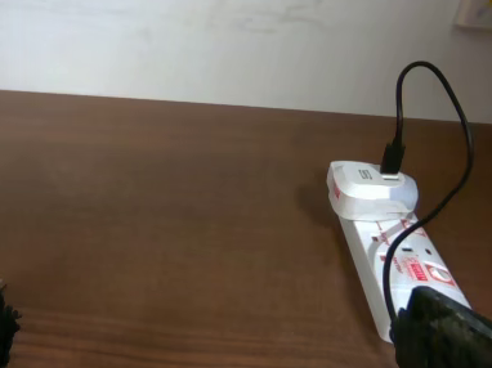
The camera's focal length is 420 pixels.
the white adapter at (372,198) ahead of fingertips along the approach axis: 228 mm.
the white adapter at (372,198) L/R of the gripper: Right.
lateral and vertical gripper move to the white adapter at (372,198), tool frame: 136 mm right, 110 mm down.
